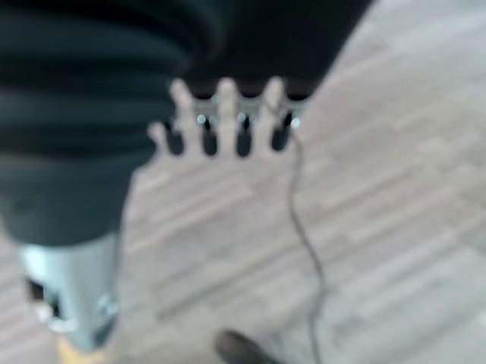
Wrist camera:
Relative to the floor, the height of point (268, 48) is 55 cm.
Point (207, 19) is 57 cm above the floor.
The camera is 60 cm above the floor.
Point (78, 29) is 56 cm above the floor.
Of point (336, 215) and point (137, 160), point (336, 215) is lower.
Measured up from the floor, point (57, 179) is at 53 cm.
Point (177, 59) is 56 cm above the floor.
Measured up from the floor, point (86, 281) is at 47 cm.
